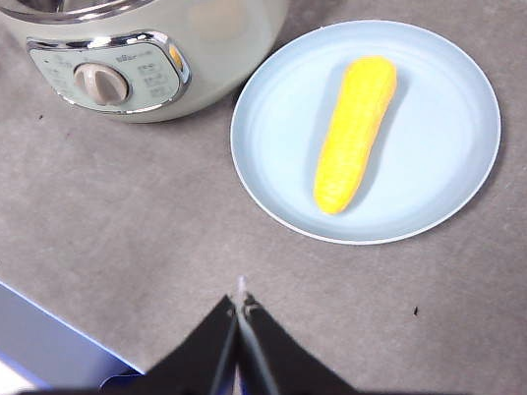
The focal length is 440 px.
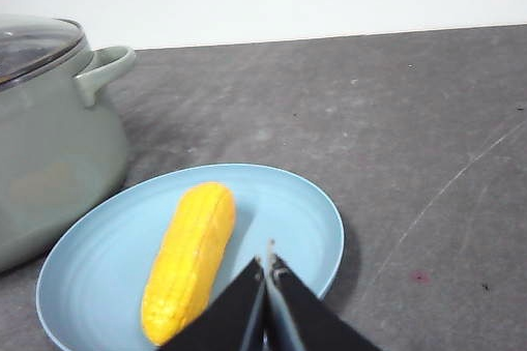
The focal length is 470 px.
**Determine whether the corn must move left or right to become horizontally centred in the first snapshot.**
left

